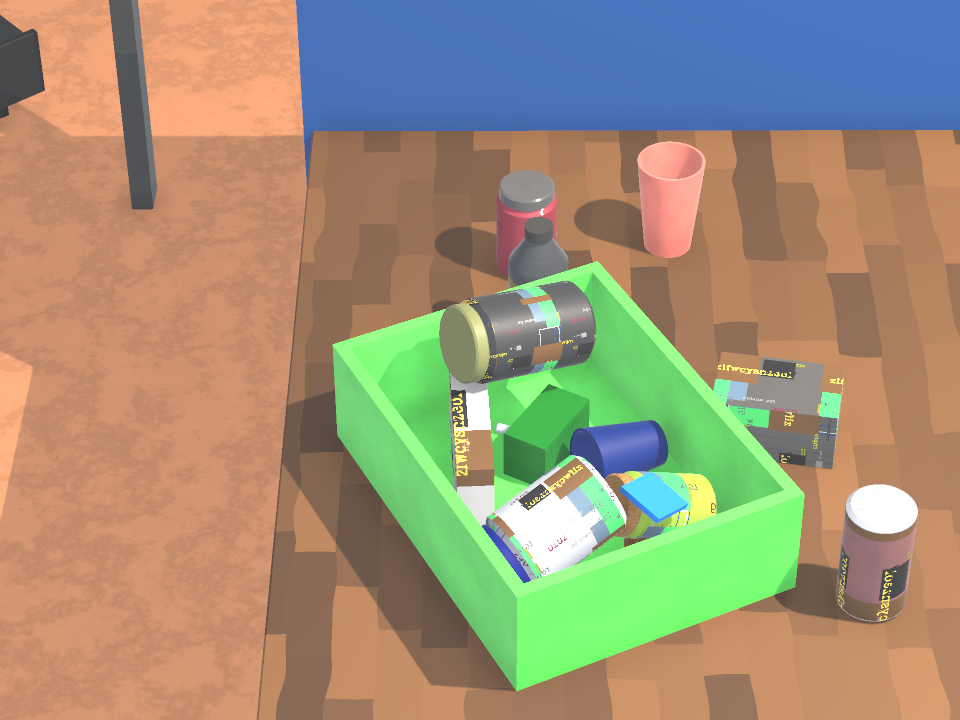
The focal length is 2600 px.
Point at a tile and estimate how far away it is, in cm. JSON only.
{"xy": [653, 497], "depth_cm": 243.7}
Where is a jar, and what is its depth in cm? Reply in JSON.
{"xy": [556, 520], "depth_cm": 239.0}
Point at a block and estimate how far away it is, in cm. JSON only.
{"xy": [543, 433], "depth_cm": 257.4}
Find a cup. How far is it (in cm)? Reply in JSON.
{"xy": [621, 446], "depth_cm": 255.0}
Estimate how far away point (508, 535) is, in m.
2.387
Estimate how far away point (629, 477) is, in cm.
246.4
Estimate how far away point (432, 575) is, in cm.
250.0
